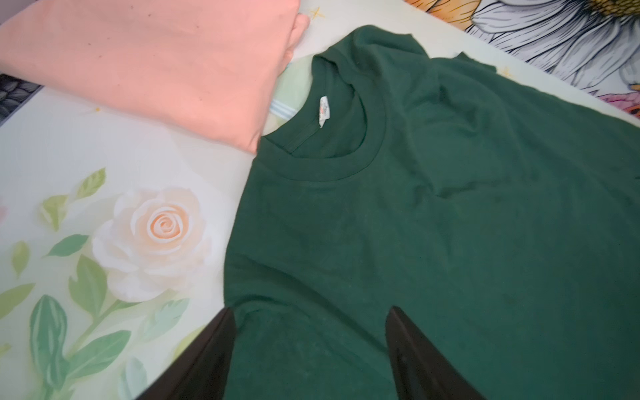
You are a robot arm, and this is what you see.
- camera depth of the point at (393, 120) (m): 0.277
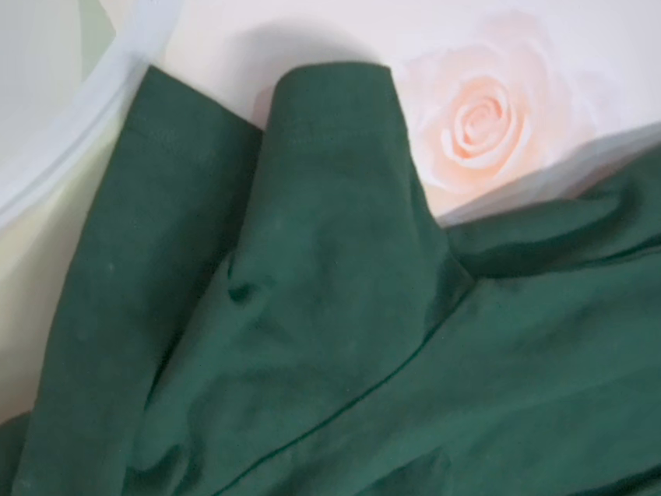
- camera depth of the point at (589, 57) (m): 0.262
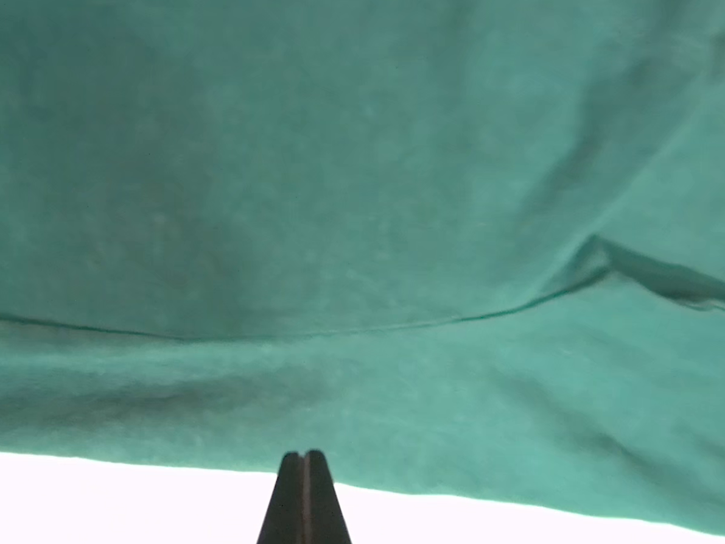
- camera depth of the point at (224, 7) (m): 0.101
